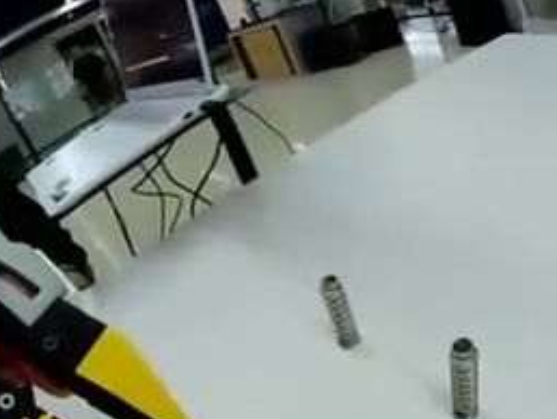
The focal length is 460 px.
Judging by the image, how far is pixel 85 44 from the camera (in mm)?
5181

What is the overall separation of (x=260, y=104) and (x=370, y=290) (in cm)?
422.8

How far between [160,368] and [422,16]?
214.20 inches

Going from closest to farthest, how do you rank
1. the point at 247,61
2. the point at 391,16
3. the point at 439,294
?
the point at 439,294 < the point at 391,16 < the point at 247,61

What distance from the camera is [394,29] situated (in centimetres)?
487.7

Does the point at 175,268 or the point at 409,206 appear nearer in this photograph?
the point at 409,206

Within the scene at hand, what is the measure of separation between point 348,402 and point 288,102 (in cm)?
401.6

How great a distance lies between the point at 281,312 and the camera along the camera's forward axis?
0.381 metres

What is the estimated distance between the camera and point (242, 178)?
80.9 cm

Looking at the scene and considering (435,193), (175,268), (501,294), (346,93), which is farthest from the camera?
(346,93)

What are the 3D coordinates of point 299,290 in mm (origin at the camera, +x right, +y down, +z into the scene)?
(19, 71, 402)

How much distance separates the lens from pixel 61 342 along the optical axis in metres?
0.132

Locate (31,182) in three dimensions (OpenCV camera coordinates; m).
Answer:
(-0.382, -0.053, 0.642)

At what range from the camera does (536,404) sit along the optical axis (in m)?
0.220

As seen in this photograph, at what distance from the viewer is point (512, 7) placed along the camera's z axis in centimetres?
364.4

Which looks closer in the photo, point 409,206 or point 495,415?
point 495,415

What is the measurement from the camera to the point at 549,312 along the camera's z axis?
0.276 meters

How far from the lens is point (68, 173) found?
0.557m

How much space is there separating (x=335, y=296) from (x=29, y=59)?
5992 millimetres

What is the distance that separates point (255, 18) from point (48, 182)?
5438mm

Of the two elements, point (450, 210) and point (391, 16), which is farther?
point (391, 16)

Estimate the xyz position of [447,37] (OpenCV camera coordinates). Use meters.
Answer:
(1.932, -1.944, 4.626)

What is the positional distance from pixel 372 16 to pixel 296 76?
1.147 metres
